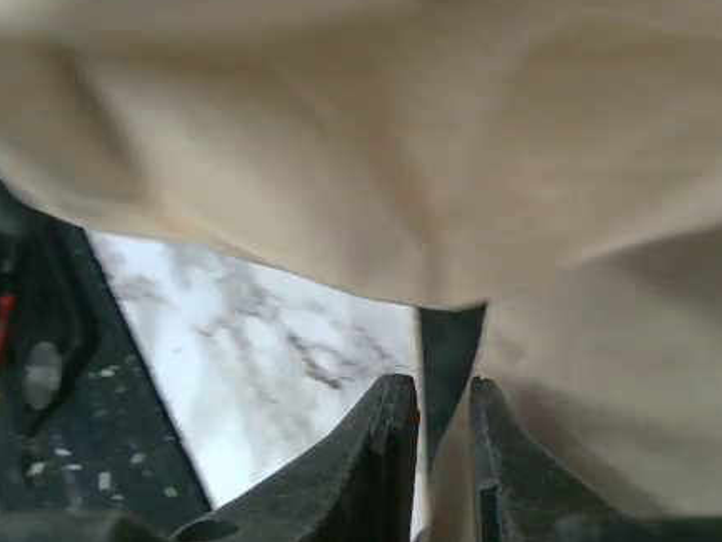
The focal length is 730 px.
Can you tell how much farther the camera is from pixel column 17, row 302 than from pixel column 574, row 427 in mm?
234mm
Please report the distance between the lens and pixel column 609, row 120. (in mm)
132mm
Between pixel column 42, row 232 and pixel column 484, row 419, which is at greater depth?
Pixel column 42, row 232
